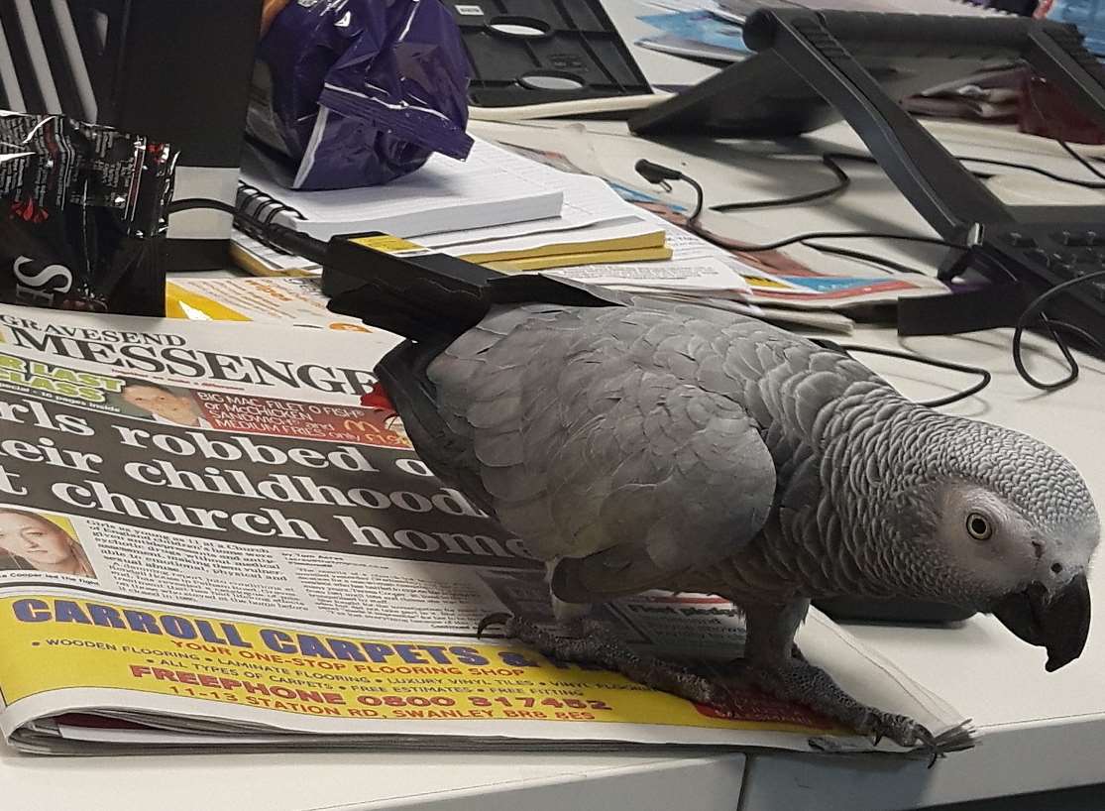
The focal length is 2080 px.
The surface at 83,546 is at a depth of 0.719m.
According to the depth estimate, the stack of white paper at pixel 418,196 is 1.088m from the camera.
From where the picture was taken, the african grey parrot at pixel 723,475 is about 0.712m away.
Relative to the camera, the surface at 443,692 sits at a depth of 0.705m.
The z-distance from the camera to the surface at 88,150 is 0.911m.
